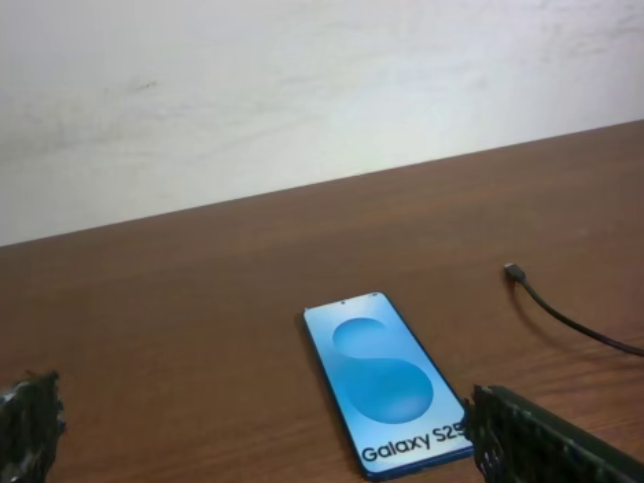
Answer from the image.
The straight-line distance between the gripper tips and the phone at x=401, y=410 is 21.7 cm.
